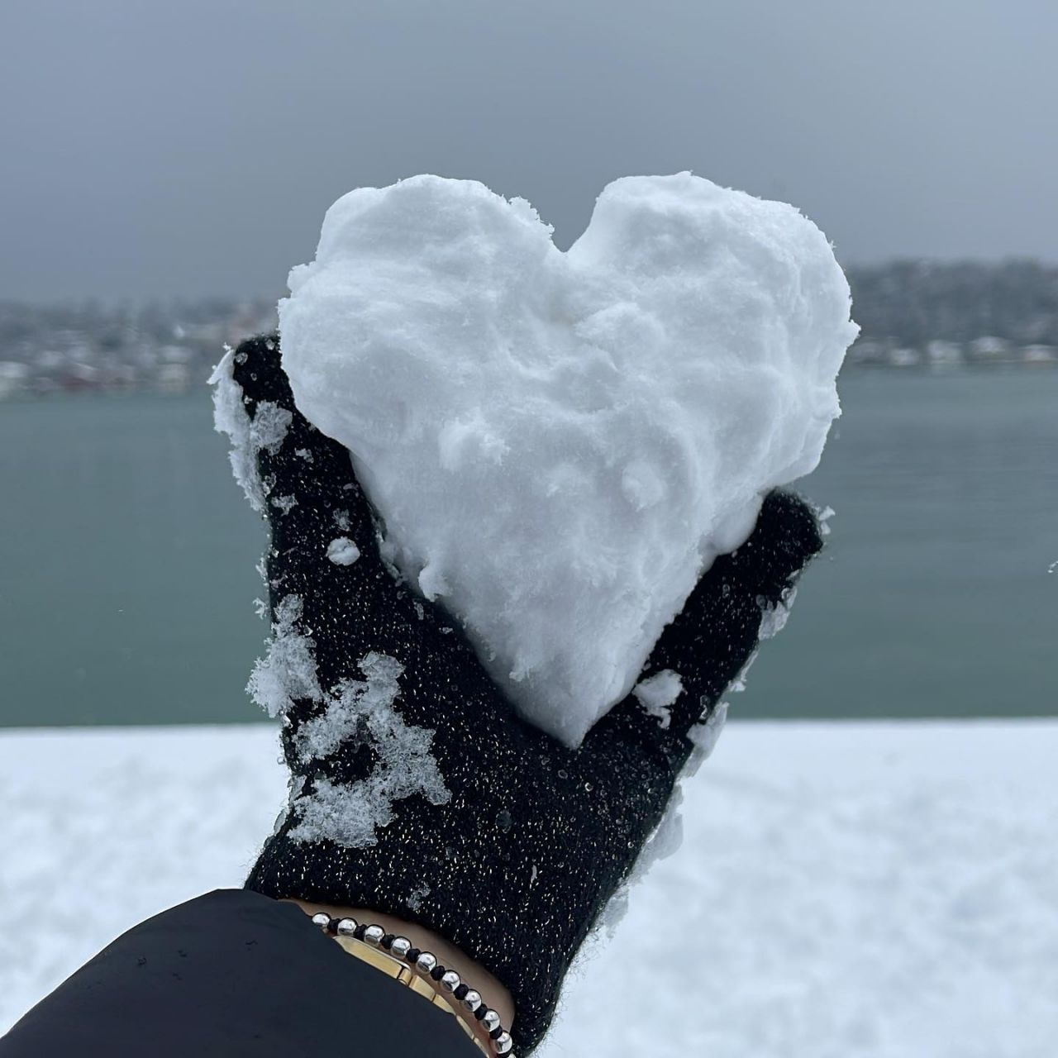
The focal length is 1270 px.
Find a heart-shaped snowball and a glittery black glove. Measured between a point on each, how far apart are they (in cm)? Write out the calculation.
Heart-shaped snowball: at (567, 405), depth ~ 32.5 cm
Glittery black glove: at (445, 724), depth ~ 33.5 cm
Offset in the image plane ~ 8.9 cm
Depth offset = 33.5 - 32.5 = 1.0 cm
Distance = sqrt(offset in the image plane**2 + depth offset**2) = sqrt(8.9**2 + 1.0**2) = 9.0 cm
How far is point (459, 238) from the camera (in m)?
0.331
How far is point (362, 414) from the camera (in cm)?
32.8
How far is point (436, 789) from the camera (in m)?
0.332
